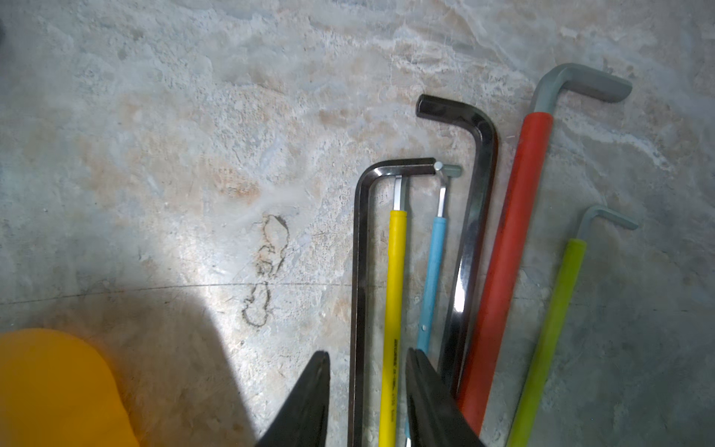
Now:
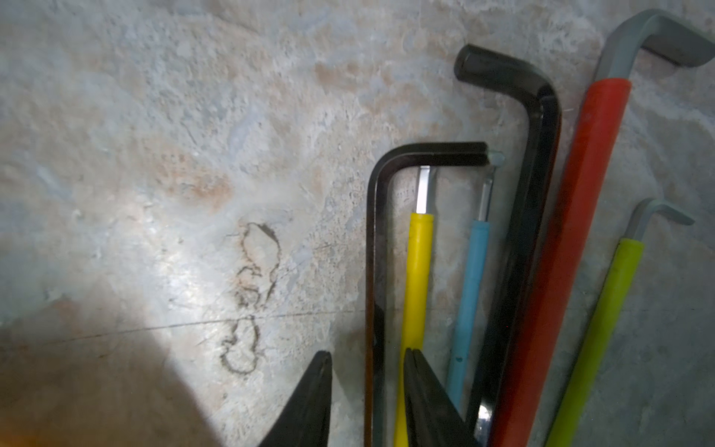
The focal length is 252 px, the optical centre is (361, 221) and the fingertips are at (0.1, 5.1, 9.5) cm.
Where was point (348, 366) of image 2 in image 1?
[334, 329]
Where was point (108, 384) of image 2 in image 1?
[167, 323]
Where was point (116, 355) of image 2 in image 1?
[174, 302]
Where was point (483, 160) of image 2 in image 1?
[436, 172]
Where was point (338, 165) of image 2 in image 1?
[332, 177]
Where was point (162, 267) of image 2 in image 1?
[211, 242]
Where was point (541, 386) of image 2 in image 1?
[494, 360]
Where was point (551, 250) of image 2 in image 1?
[498, 243]
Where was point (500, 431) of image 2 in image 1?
[461, 399]
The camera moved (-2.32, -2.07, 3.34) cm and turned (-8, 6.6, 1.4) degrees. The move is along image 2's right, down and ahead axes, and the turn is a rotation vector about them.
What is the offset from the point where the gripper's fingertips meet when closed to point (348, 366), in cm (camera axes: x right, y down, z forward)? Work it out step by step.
Same point in image 1: (334, 329)
Lens distortion: small
Corrected for the turn = (334, 329) rotated by (8, -6.6, -1.4) degrees = (308, 292)
Shift in y = 292 - 366 = -74 px
Pixels from centre = 292 - 221 = 71 px
Depth = (focal length * move down - pixels from centre * move ahead) / shift = (252 * (-2.07) - 71 * 3.34) / (-74) = (-521.64 - 237.14) / (-74) = -758.78 / (-74) = 10.3 cm
Right of the camera ~ -0.5 cm
Down from the camera ~ 5.5 cm
From the fingertips = (right, down, depth) - fingertips = (-0.5, 5.5, 10.3) - (0.1, 5.1, 9.5) = (-0.6, 0.4, 0.8) cm
Between the fingers? yes
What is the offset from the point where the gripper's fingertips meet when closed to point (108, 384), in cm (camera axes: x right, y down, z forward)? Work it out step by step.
Same point in image 1: (167, 323)
Lens distortion: small
Corrected for the turn = (167, 323) rotated by (8, -6.6, -1.4) degrees = (130, 297)
Shift in y = 297 - 384 = -87 px
Pixels from centre = 297 - 221 = 76 px
Depth = (focal length * move down - pixels from centre * move ahead) / shift = (252 * (-2.07) - 76 * 3.34) / (-87) = (-521.64 - 253.84) / (-87) = -775.48 / (-87) = 8.9 cm
Right of the camera ~ -9.0 cm
Down from the camera ~ 5.4 cm
From the fingertips = (right, down, depth) - fingertips = (-9.0, 5.4, 8.9) - (0.1, 5.1, 9.5) = (-9.1, 0.3, -0.6) cm
Between the fingers? no
